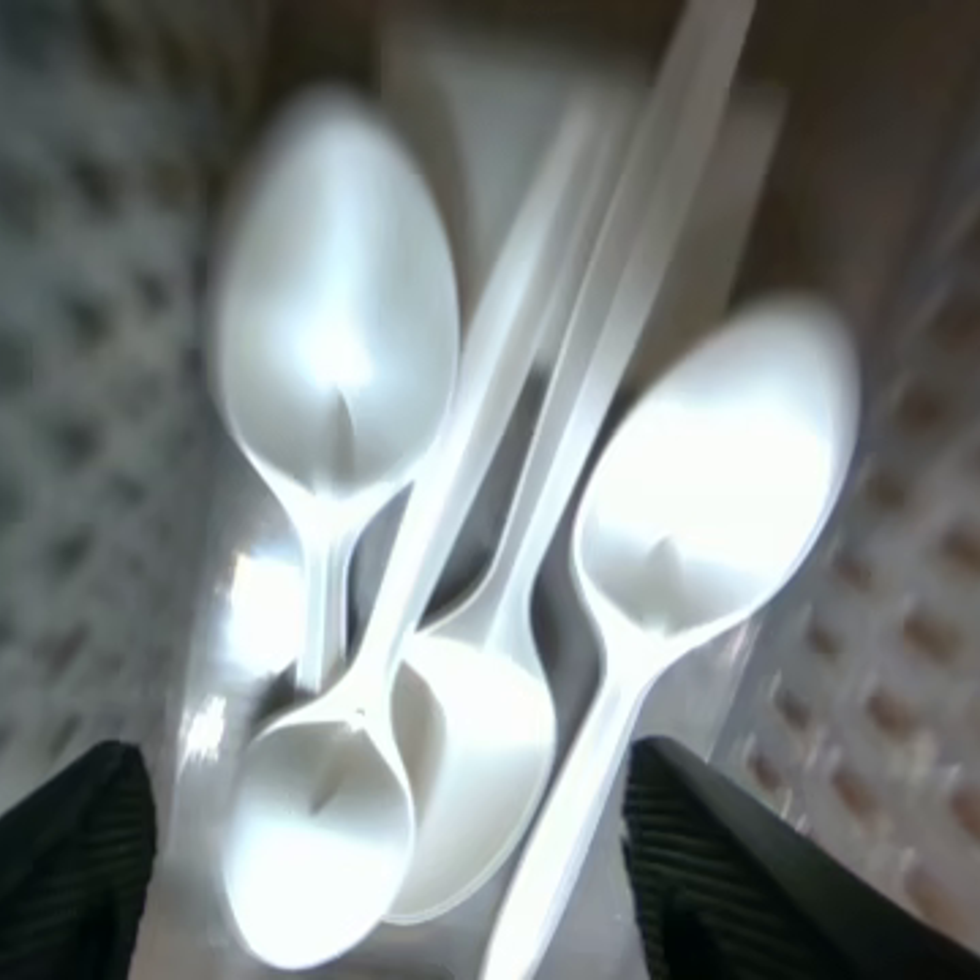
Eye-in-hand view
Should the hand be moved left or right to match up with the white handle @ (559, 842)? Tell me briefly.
Right, I think.
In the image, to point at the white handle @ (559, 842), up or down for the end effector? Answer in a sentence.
Camera frame says down.
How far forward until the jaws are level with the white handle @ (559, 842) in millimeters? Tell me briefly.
Around 62 millimetres to go.
